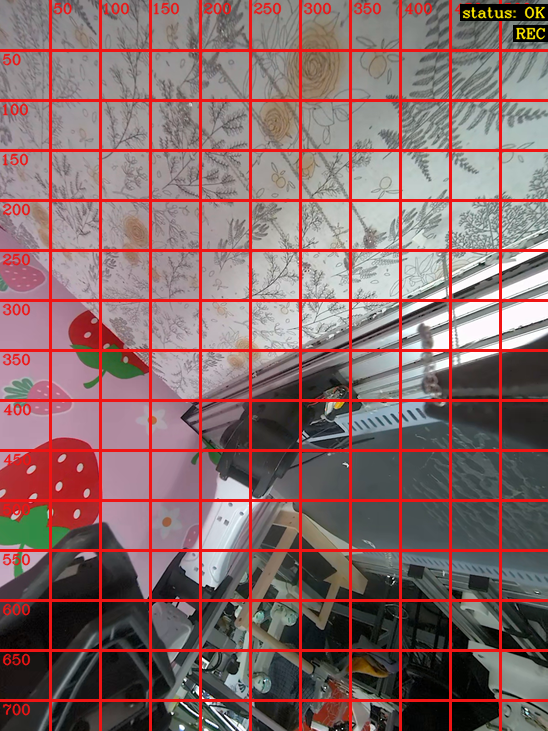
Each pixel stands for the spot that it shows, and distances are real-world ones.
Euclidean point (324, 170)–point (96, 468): 57.7 cm
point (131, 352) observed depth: 67.7 cm
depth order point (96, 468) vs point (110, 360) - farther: point (110, 360)
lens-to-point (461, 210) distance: 25.4 cm
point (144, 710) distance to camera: 12.3 cm
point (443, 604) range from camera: 62.7 cm
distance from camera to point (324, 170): 28.2 cm
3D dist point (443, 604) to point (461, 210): 77.5 cm
